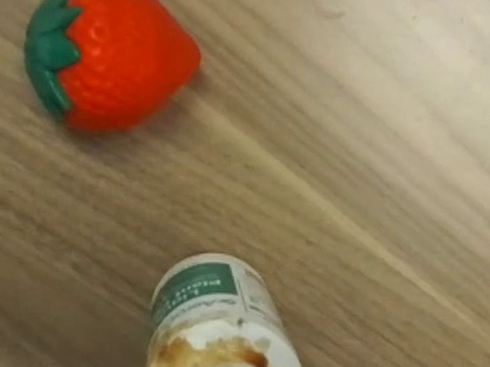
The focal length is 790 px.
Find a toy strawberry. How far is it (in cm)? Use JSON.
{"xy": [126, 53], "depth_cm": 21.2}
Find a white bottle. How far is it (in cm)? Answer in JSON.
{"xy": [201, 313], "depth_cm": 20.8}
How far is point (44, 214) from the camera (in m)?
0.26
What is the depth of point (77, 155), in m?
0.26
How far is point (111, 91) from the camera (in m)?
0.21
